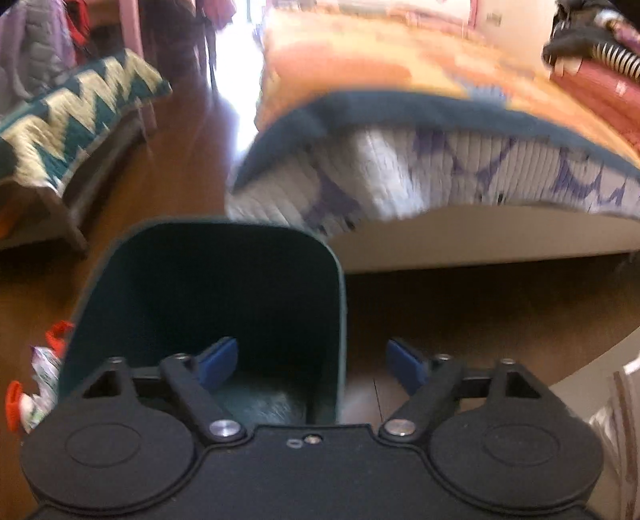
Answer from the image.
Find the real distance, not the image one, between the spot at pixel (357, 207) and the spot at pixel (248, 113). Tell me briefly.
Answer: Roughly 1.007 meters.
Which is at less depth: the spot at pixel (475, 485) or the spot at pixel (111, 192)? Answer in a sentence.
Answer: The spot at pixel (475, 485) is nearer the lens.
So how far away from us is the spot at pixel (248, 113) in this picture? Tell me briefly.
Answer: Approximately 1.045 meters.
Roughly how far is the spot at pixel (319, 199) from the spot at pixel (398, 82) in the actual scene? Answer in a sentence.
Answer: That's roughly 0.140 meters.
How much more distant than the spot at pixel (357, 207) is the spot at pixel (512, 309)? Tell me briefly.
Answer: Just about 0.295 meters.
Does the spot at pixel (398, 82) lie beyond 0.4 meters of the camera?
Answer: nope
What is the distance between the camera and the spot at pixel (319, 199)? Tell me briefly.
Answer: Around 0.284 meters.
